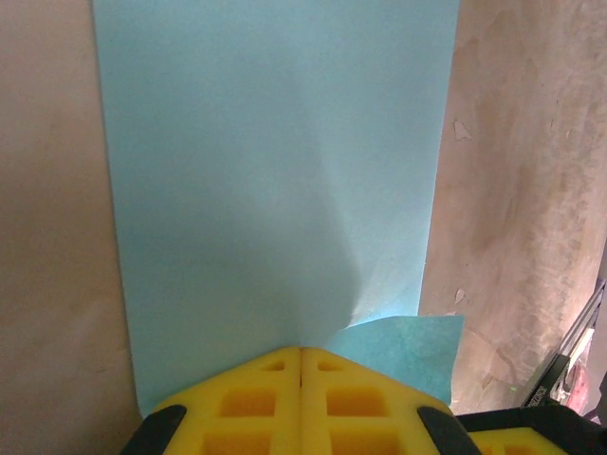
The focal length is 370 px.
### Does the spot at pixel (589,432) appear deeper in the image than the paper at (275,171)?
yes

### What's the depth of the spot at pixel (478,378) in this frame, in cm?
about 20.9 centimetres

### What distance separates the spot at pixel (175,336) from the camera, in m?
about 0.071 metres

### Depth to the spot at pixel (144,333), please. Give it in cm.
about 6.6 centimetres

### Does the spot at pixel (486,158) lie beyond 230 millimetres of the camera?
no

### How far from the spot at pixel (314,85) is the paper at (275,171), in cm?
about 2.1 centimetres

